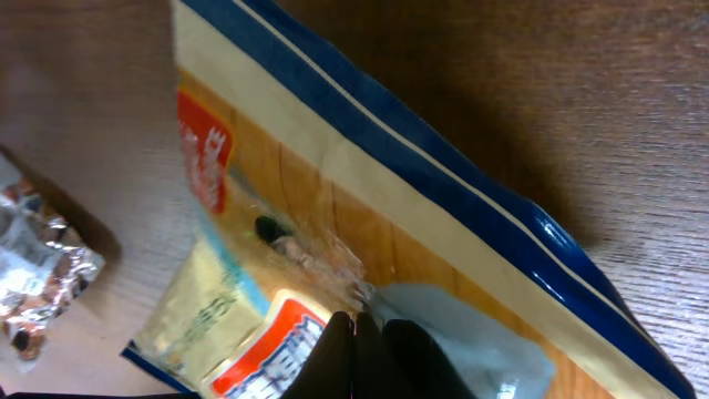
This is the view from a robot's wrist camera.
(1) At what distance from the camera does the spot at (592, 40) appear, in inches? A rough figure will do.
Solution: 3 inches.
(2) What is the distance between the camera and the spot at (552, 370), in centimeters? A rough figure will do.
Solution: 9 centimeters.
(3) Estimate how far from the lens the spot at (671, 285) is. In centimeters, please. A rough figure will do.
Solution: 10 centimeters.
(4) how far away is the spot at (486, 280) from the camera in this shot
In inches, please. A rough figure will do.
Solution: 4 inches.
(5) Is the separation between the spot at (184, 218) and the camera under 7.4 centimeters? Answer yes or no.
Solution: No.
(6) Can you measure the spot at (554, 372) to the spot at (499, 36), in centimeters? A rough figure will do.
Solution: 9 centimeters.
